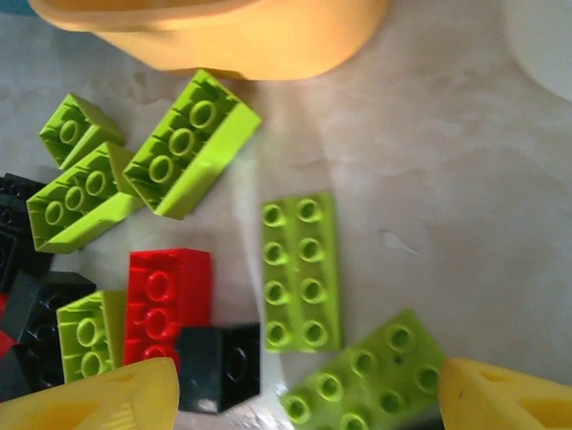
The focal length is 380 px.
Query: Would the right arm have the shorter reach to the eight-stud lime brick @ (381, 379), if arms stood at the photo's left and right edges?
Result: yes
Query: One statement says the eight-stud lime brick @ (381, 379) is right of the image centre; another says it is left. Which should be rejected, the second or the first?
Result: the second
